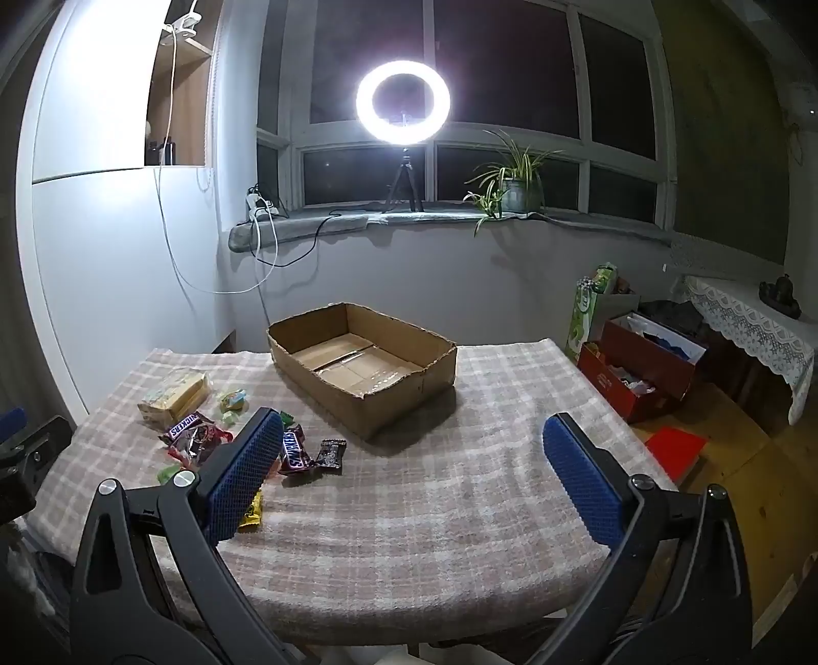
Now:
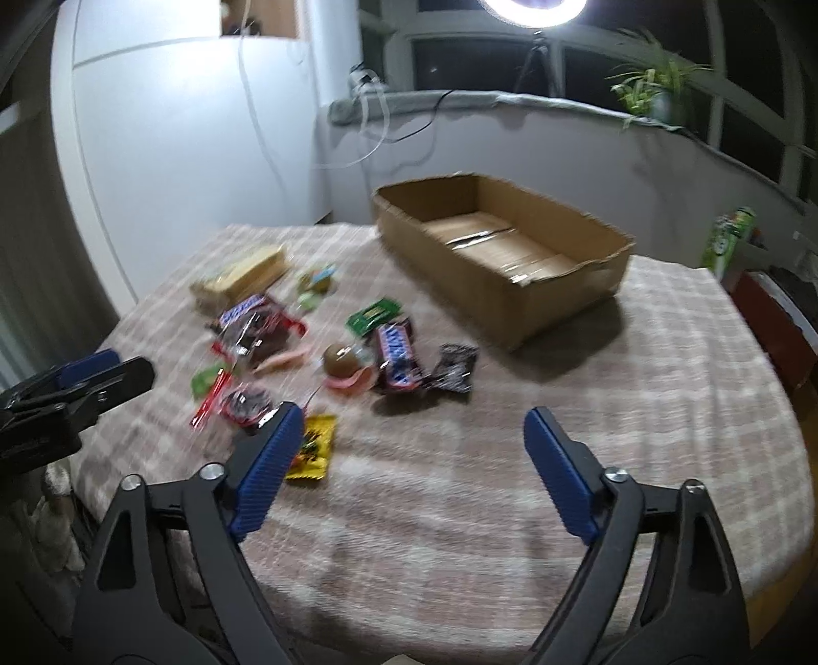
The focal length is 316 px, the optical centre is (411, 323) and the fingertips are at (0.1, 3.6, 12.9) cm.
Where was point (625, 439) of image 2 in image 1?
[450, 482]
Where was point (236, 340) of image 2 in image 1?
[187, 447]
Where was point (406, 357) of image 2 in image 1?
[298, 450]
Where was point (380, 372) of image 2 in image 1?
[283, 461]
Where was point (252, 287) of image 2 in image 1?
[187, 406]
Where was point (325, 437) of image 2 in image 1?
[256, 502]
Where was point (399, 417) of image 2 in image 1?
[299, 487]
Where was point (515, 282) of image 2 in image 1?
[356, 396]
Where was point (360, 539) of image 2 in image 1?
[287, 557]
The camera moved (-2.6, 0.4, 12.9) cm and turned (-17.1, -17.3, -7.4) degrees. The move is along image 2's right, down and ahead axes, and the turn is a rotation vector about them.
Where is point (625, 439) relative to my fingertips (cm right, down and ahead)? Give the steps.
Same point in image 1: (450, 482)
Lens distortion: too large to triangulate
Depth by eye ≈ 15.5 cm
Right of the camera ≈ 13.5 cm
Down from the camera ≈ 7.3 cm
Offset = (right, down, depth) - fingertips = (13.5, 7.3, 15.5) - (0.1, 3.6, 12.9) = (13.4, 3.7, 2.6) cm
Between the fingers? no
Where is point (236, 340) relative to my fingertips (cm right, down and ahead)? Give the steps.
Same point in image 1: (187, 447)
Lens distortion: too large to triangulate
Depth by eye ≈ 21.6 cm
Right of the camera ≈ -13.4 cm
Down from the camera ≈ 1.3 cm
Offset = (right, down, depth) - fingertips = (-13.4, 1.3, 21.6) - (0.1, 3.6, 12.9) = (-13.5, -2.3, 8.7) cm
Between the fingers? no
